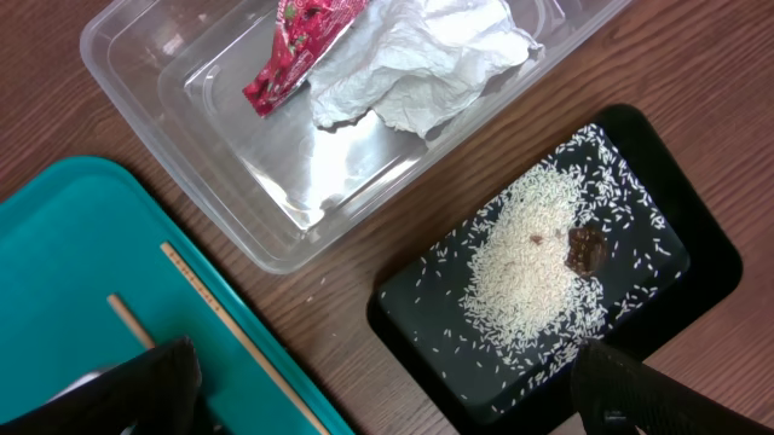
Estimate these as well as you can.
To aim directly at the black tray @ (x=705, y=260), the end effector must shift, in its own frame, down.
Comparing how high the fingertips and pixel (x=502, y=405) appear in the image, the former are higher.
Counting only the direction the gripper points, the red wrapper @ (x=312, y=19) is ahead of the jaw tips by 246 mm.
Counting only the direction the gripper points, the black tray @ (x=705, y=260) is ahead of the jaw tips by 227 mm.
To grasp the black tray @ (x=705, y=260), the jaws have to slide right.
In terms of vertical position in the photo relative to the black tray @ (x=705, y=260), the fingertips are further down.
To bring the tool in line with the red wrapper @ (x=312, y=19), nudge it left.
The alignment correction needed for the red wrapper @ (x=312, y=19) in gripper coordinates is 53 mm left and 83 mm up.
